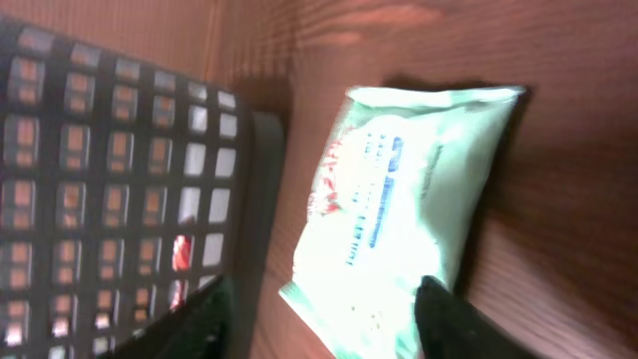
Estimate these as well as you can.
### Measure how far the pale teal plastic wipes packet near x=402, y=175 sits above or below the gripper's centerline in the wrist view.
Up by 1.7 cm.

### For alignment with the pale teal plastic wipes packet, what lateral step should the arm take?
Right by 3.3 cm.

